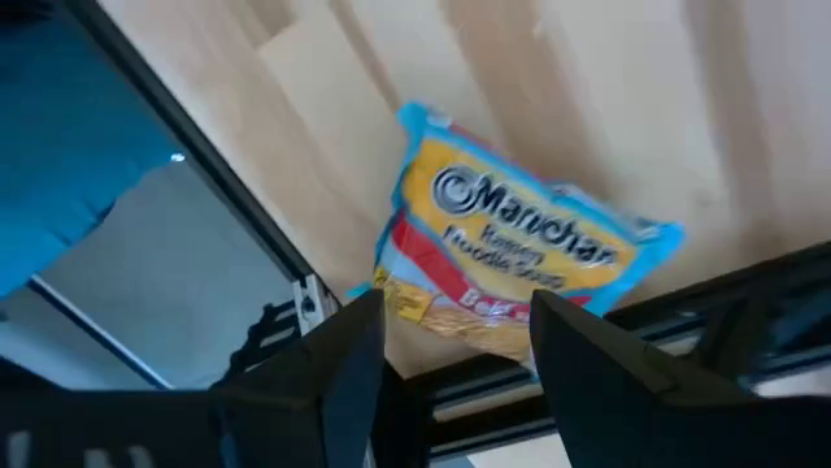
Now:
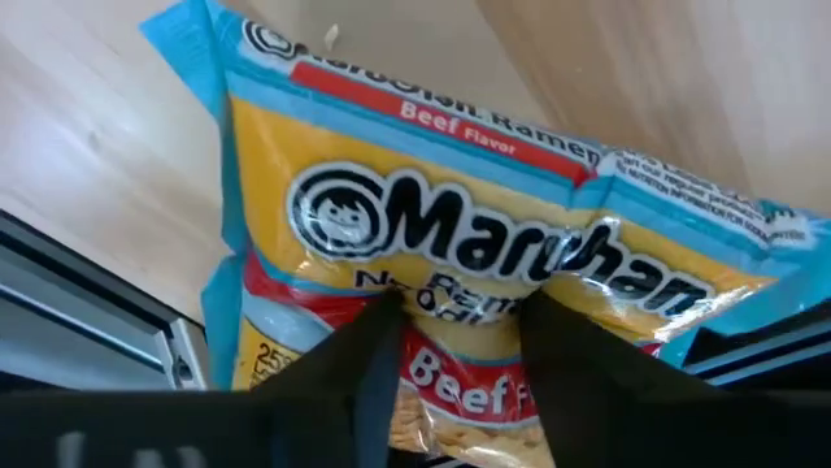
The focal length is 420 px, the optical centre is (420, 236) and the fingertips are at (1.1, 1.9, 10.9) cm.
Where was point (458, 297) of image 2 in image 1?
[493, 241]
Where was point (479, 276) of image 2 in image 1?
[506, 226]
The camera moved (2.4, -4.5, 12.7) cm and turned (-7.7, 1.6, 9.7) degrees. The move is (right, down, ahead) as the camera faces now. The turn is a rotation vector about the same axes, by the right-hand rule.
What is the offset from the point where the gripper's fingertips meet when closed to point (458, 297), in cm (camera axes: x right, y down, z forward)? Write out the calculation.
Same point in image 1: (493, 241)
Lens distortion: small
With the camera's turn undone = (493, 241) rotated by (7.7, -1.6, -9.7) degrees = (477, 173)
Shift in y = 173 - 297 = -124 px
Pixels from centre = 173 - 236 = -63 px
Depth = (focal length * move down - pixels from centre * move ahead) / shift = (420 * (-4.5) - (-63) * 12.7) / (-124) = (-1890 - (-800.1)) / (-124) = -1089.9 / (-124) = 8.8 cm
Right of the camera = (x - centre x) * depth / focal length = (458 - 420) * 8.8 / 420 = 0.8 cm
Down from the camera = (y - centre y) * depth / focal length = (297 - 236) * 8.8 / 420 = 1.3 cm
From the fingertips = (right, down, depth) - fingertips = (0.8, 1.3, 8.8) - (1.1, 1.9, 10.9) = (-0.3, -0.6, -2.1) cm
Is that point where the fingertips would close? maybe
